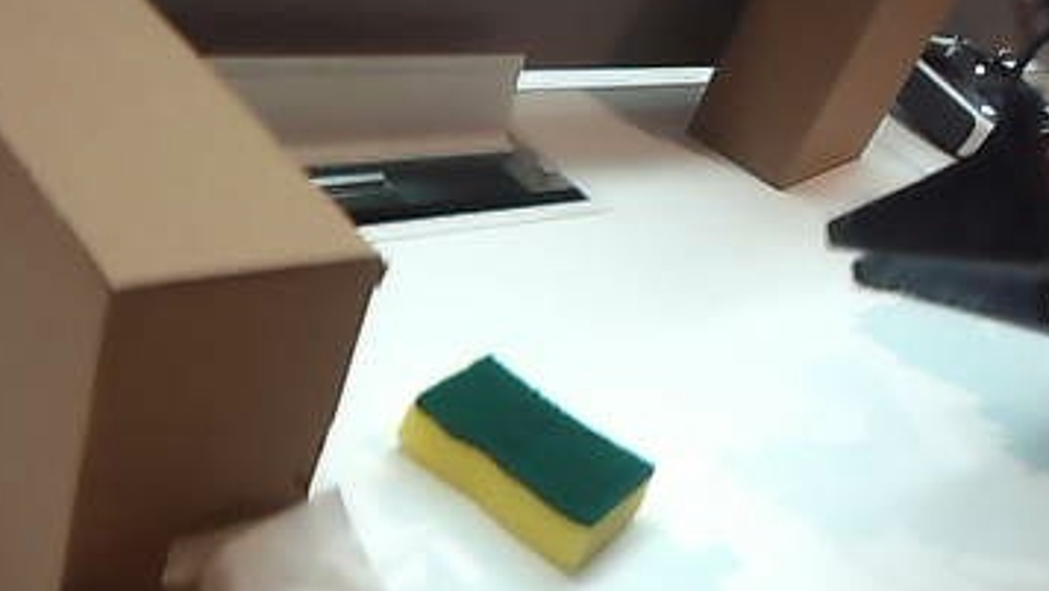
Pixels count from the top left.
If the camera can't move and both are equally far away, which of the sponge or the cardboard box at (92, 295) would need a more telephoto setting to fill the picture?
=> The sponge
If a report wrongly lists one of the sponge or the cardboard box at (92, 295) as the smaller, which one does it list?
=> The cardboard box
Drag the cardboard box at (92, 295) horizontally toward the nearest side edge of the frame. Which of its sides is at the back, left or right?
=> Right
